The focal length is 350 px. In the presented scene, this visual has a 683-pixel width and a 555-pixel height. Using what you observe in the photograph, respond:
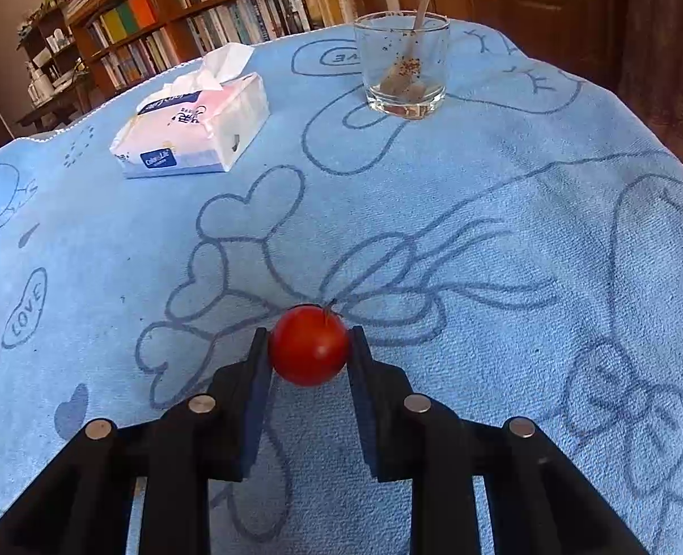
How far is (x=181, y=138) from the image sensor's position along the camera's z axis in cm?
22.4

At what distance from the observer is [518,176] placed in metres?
0.187

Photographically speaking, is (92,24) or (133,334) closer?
(133,334)

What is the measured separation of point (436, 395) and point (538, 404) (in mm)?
44

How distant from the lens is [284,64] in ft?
1.114

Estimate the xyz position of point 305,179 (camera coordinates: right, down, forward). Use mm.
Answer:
(-23, -63, 219)

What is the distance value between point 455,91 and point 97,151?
16.19 inches

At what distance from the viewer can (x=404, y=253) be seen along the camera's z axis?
175 millimetres

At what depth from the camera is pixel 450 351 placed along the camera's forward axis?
0.141m

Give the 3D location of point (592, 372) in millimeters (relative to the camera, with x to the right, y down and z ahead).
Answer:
(107, 42, 117)

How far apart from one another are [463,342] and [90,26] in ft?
7.323

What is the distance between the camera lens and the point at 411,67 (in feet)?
0.702

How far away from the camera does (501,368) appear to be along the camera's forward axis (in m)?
0.132

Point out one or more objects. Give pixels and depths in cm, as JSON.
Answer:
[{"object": "red tomato", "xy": [309, 352], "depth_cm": 10.9}]

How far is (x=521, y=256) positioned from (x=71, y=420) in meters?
0.262

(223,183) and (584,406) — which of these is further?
(223,183)

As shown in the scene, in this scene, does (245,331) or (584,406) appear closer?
(584,406)

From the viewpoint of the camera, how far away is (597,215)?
0.495 feet
